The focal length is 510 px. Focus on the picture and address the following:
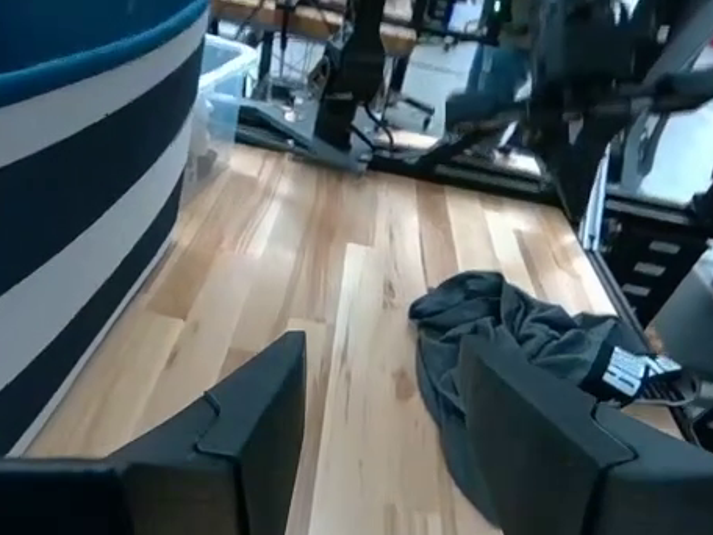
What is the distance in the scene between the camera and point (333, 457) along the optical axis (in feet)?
1.24

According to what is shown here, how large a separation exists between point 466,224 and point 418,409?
38.7 centimetres

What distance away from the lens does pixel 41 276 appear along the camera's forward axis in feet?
0.88

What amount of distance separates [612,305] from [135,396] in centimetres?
57.8

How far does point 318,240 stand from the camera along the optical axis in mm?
626

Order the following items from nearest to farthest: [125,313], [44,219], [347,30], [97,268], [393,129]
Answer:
[44,219] < [97,268] < [125,313] < [347,30] < [393,129]

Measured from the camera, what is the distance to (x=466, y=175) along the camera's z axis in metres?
0.85

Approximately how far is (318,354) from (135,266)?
17.7 cm

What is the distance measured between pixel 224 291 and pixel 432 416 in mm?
233

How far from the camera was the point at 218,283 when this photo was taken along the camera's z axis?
0.51 metres

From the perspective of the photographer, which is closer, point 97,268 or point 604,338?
point 97,268

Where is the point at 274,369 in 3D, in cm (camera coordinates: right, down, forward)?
(-1.4, 1.7, 8.4)

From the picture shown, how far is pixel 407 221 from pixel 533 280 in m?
0.19

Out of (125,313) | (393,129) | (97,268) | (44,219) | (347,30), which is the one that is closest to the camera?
(44,219)

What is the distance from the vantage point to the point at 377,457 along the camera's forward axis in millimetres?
386

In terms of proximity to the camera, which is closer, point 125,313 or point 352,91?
point 125,313

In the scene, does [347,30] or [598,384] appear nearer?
[598,384]

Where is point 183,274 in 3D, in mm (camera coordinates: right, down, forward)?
(-176, 7, 509)

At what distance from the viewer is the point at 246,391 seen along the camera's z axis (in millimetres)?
76

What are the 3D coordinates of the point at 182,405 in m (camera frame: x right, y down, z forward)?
(-0.134, 0.106, 0.380)

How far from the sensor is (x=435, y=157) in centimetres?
83.1

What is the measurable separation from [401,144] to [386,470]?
24.09 inches

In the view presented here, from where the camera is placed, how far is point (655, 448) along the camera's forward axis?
6.1cm
